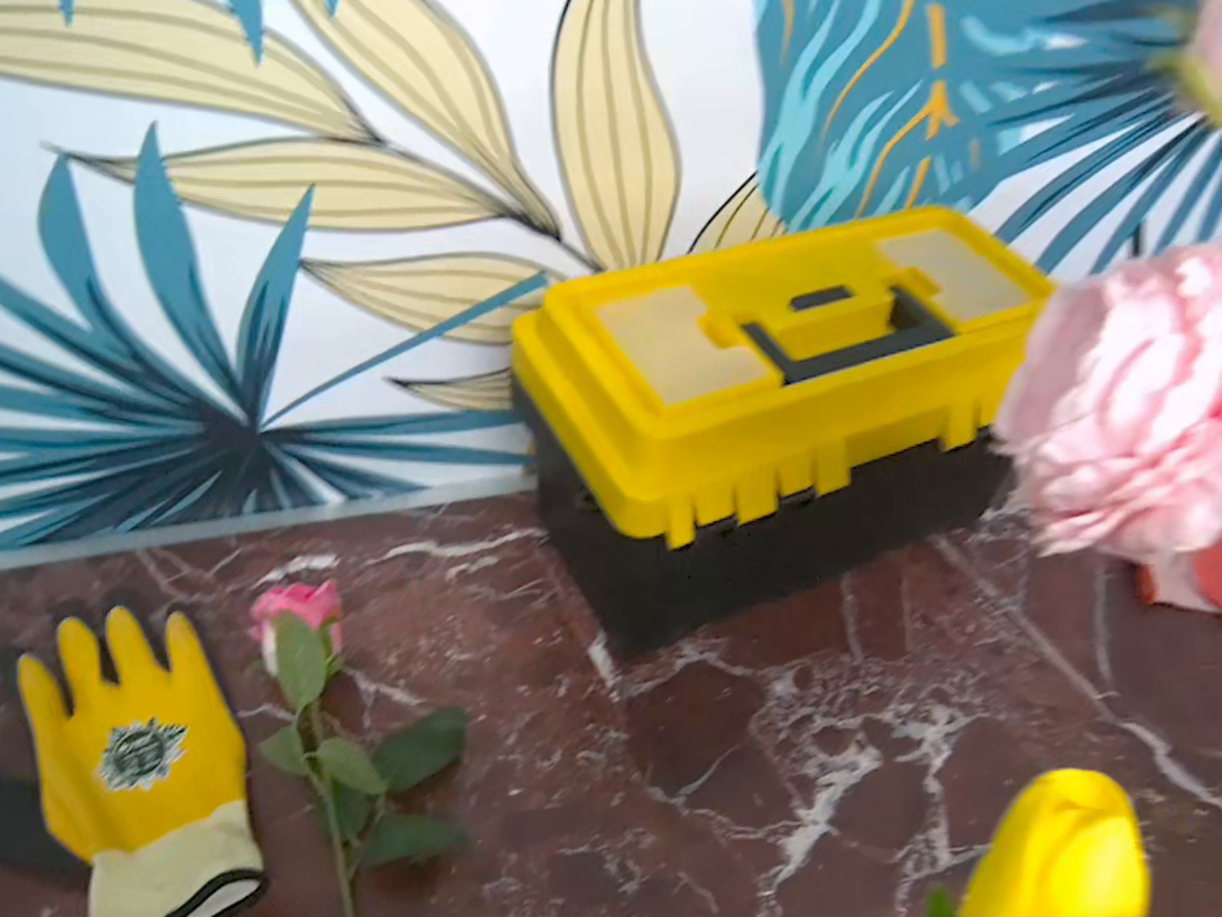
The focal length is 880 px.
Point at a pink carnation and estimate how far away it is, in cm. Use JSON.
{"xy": [1162, 408], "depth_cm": 18.4}
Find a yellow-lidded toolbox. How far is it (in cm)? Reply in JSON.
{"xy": [771, 387], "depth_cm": 48.6}
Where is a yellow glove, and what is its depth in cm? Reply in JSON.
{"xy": [137, 750], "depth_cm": 48.7}
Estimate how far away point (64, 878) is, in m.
0.454
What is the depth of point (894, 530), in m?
0.639
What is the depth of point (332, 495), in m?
0.664
